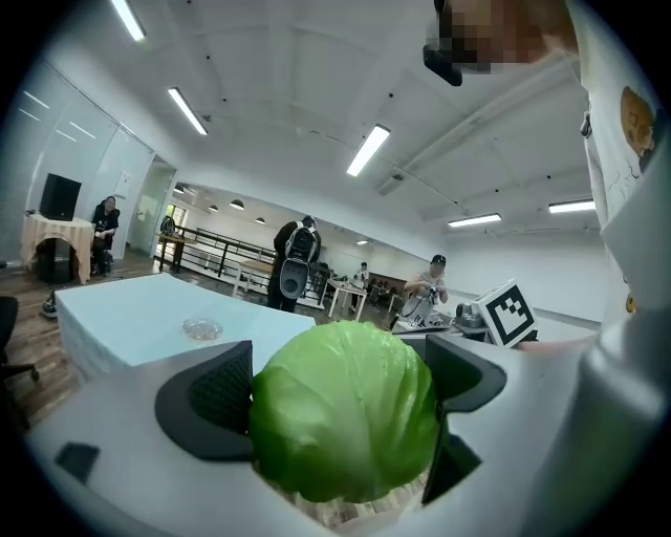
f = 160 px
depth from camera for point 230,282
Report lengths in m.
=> 3.08 m or so.
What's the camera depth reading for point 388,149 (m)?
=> Close to 2.37 m.
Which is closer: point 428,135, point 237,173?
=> Looks like point 428,135.
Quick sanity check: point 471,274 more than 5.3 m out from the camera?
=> No.
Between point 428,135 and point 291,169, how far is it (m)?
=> Roughly 2.75 m.
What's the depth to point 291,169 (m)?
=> About 3.14 m from the camera.
